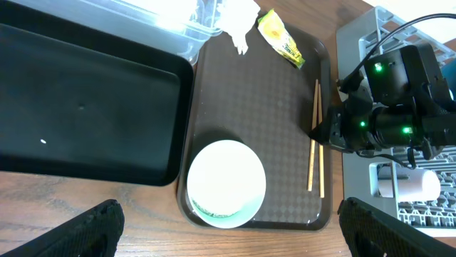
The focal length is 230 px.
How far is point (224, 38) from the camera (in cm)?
42.2
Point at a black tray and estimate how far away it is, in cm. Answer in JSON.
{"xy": [97, 90], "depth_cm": 31.5}
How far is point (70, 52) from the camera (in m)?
0.309
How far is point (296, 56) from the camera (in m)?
0.478
